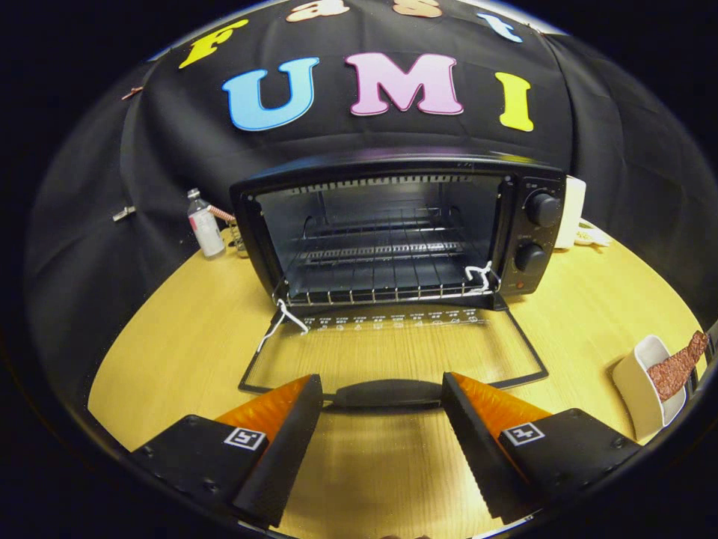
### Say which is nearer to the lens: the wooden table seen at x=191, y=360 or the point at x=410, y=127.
wooden table seen at x=191, y=360

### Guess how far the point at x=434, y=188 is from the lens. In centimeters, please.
40.3

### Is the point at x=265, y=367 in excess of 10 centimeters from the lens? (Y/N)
Y

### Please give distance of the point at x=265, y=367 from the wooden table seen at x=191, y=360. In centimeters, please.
12.1

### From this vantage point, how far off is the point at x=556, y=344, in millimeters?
190

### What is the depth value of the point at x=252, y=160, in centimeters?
63.7

